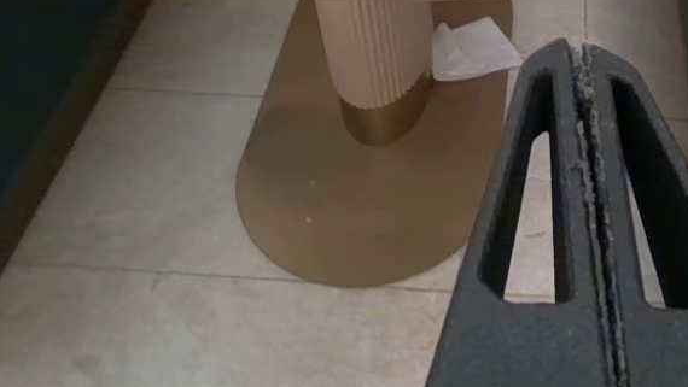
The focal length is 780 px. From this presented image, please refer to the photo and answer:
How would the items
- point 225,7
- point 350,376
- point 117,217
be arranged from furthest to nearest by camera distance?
1. point 225,7
2. point 117,217
3. point 350,376

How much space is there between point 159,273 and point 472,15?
62.4 centimetres

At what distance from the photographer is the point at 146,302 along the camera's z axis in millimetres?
1128

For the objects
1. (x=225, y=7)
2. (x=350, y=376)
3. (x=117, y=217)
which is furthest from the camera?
(x=225, y=7)

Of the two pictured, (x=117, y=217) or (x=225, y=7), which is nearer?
(x=117, y=217)

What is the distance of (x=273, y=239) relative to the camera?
1159 millimetres

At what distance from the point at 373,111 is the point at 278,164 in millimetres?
175

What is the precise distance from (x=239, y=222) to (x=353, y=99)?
0.241 metres

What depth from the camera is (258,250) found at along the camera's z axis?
45.35 inches

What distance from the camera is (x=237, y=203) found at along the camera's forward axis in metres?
1.199

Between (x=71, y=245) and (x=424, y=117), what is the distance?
0.539m

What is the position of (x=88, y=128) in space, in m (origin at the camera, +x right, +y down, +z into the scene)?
(-0.393, -0.107, 1.317)

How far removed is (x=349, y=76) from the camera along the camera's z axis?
1.119m

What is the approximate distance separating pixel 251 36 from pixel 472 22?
0.401m

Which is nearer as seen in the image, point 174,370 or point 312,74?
point 174,370

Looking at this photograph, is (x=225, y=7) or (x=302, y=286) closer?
(x=302, y=286)

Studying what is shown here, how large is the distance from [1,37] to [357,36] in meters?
0.449

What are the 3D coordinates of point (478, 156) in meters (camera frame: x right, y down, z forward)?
(0.208, -0.057, 1.187)

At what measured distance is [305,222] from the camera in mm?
1169

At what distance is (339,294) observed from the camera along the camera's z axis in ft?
3.605

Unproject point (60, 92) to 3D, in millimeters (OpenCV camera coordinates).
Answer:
(-409, -154, 1233)

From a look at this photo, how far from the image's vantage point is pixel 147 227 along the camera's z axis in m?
1.192

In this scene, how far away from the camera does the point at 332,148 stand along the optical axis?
4.069 ft
